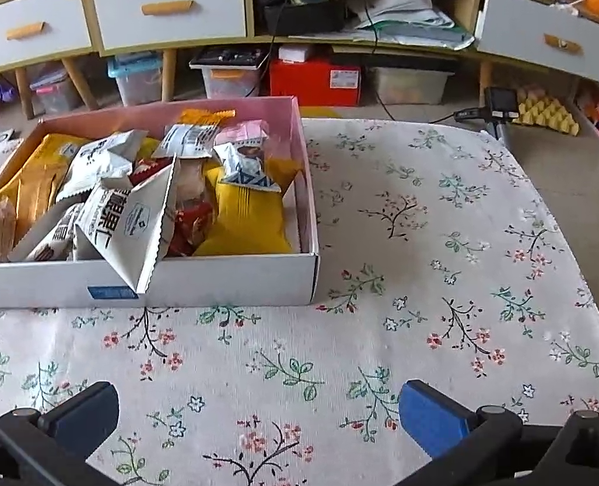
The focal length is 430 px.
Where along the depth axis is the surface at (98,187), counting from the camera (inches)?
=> 8.8in
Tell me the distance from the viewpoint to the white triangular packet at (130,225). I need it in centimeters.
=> 22.3cm
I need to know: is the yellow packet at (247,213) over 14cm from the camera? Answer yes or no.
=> yes
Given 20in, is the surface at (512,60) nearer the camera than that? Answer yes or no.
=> no
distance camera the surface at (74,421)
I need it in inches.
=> 3.5in
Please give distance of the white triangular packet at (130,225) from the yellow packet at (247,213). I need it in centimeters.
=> 7.4cm
